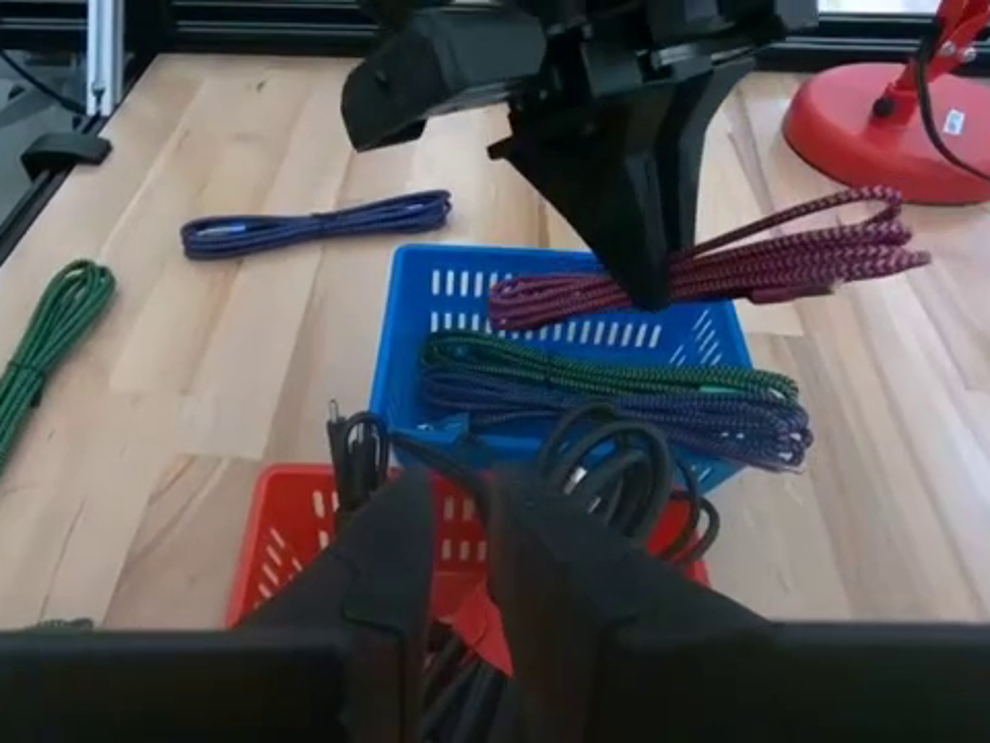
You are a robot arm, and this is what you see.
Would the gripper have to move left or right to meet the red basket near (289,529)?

left

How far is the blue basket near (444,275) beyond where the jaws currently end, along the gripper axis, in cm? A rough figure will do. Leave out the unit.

23

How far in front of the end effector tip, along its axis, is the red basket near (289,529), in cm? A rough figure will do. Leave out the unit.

11

